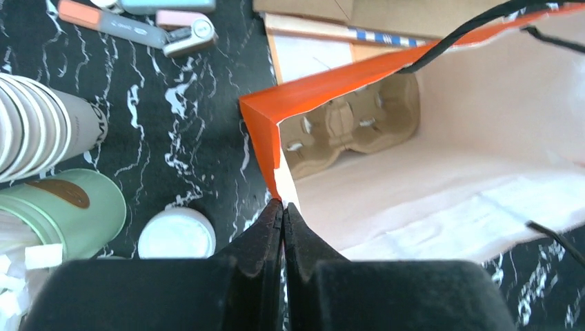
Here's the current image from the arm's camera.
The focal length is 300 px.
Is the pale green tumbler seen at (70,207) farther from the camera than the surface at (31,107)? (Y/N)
Y.
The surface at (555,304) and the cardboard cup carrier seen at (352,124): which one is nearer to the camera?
The cardboard cup carrier seen at (352,124) is in front.
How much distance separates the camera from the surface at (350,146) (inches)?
That's 15.4 inches.
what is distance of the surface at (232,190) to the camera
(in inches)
Estimated at 16.0 inches.
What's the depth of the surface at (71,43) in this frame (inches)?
13.9 inches, roughly.
